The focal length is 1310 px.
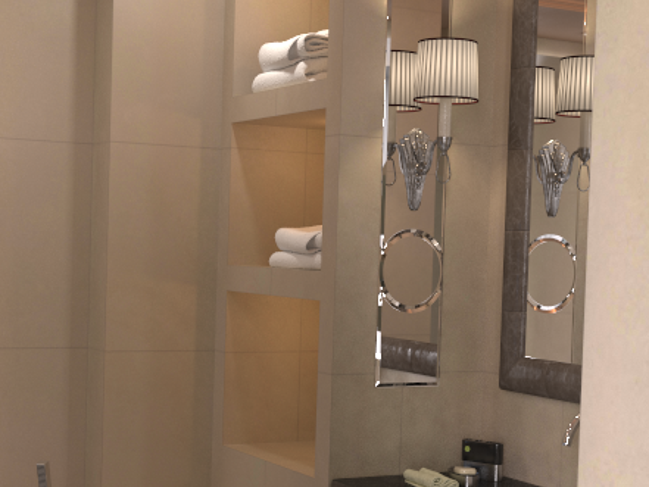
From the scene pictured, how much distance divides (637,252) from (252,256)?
2.87 meters

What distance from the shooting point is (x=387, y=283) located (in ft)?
11.7

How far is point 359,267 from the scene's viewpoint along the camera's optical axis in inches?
139

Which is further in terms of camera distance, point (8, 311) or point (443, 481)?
point (8, 311)

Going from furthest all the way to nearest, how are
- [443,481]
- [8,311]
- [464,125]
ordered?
[8,311]
[464,125]
[443,481]

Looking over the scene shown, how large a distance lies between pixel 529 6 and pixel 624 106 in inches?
89.7

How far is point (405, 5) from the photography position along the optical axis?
11.7 ft

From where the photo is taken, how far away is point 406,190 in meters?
3.59

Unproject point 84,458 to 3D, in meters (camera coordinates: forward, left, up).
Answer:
(4.10, 0.76, -0.68)

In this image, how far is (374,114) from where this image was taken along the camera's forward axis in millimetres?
3539

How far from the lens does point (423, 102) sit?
3.54 metres

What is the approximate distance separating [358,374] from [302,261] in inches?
15.6

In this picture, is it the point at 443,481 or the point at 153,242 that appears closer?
the point at 443,481

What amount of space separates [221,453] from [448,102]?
137cm

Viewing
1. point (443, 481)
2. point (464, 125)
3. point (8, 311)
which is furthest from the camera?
point (8, 311)

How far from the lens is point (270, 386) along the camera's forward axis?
416cm

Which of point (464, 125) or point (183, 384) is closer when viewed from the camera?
point (464, 125)

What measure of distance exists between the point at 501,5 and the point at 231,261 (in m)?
1.14

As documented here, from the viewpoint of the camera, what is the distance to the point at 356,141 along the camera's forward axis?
138 inches

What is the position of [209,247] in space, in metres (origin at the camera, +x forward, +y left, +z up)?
(4.14, 0.36, -0.01)

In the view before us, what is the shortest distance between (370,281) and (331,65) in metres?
0.59

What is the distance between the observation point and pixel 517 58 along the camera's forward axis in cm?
357

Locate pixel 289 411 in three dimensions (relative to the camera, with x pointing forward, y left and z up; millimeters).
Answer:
(4198, 114, -543)
